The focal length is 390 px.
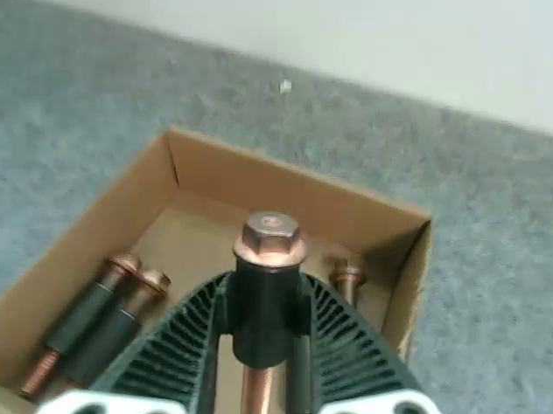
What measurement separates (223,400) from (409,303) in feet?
0.317

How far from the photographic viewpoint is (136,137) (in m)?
0.300

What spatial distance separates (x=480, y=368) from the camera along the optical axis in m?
0.199

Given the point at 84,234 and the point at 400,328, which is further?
the point at 84,234

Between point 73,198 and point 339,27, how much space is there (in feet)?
0.785

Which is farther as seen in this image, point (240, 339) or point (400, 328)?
point (400, 328)

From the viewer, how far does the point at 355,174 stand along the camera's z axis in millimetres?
281

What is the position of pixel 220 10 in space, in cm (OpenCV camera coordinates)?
(-5.0, -17.5, 35.3)

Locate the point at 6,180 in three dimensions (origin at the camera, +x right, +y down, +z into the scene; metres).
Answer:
(-0.180, -0.018, 0.269)

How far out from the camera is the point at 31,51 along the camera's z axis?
0.370 m

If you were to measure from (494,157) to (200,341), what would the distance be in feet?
0.931

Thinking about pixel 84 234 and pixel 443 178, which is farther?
pixel 443 178

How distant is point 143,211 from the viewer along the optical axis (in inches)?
9.22

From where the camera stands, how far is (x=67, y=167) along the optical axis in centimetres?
27.8

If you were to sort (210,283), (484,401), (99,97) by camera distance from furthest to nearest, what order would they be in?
(99,97)
(484,401)
(210,283)

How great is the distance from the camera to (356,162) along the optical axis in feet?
0.949

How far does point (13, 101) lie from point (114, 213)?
7.47 inches

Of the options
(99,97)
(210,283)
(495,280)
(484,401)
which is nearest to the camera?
(210,283)

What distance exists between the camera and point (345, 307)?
4.07 inches

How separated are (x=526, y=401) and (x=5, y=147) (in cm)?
35.9

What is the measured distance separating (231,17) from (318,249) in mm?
236

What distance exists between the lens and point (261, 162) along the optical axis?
0.214 m

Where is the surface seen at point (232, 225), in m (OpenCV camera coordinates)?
(-0.028, 0.012, 0.247)
